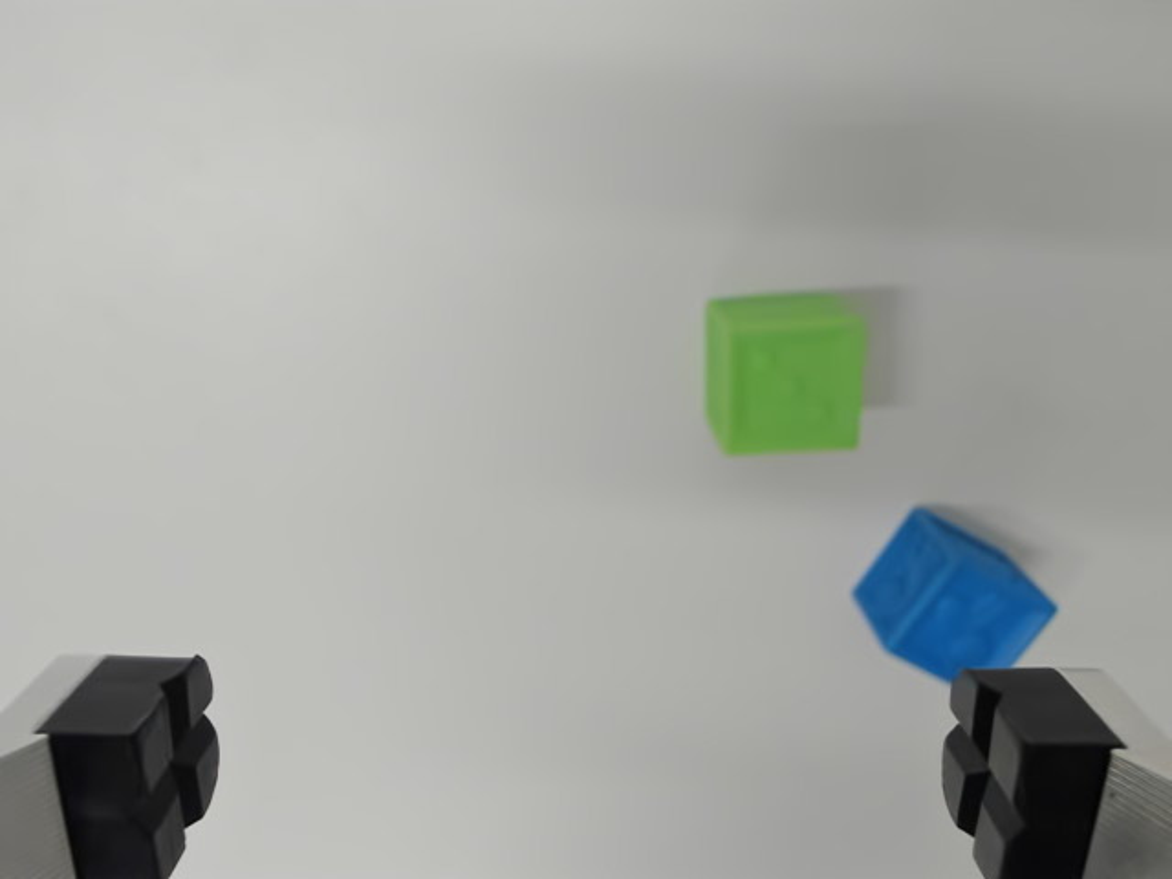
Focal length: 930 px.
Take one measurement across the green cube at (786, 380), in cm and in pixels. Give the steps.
Actual size ~ 7.0 cm
Endpoints: (786, 295), (786, 453)
Size in the image = 453 - 295 = 158 px
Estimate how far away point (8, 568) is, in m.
0.445
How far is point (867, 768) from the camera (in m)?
0.493
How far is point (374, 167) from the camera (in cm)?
39.1
